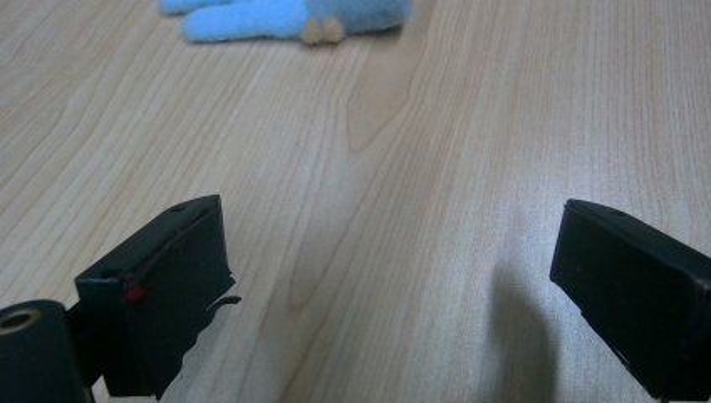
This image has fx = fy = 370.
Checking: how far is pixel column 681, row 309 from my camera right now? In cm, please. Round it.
The distance from the camera to pixel column 681, row 309 is 6 cm.
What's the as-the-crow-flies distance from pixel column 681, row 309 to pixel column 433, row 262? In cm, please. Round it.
A straight line from pixel column 681, row 309 to pixel column 433, row 262 would be 6 cm long.
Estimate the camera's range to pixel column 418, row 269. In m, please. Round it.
Pixel column 418, row 269 has a depth from the camera of 0.11 m.
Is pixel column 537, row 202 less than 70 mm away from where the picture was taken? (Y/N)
N
